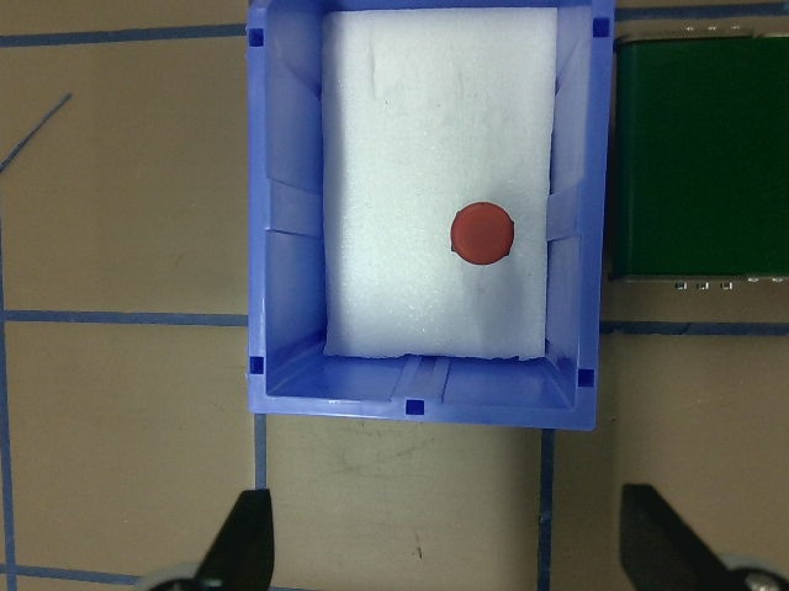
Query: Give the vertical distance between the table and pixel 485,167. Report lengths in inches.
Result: Roughly 1.3 inches.
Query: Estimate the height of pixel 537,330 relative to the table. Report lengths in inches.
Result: Roughly 1.3 inches.
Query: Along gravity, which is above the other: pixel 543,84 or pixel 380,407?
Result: Pixel 380,407.
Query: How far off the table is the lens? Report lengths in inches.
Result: Roughly 18.1 inches.
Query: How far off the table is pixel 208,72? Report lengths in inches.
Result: Roughly 0.0 inches.
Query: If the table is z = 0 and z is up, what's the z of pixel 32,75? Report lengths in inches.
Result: Roughly 0.0 inches.
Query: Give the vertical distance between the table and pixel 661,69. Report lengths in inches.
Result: Roughly 2.9 inches.
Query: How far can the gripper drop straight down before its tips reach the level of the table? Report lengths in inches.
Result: Roughly 12.0 inches.
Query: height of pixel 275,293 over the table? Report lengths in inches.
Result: Roughly 4.7 inches.
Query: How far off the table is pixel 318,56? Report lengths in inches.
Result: Roughly 1.4 inches.
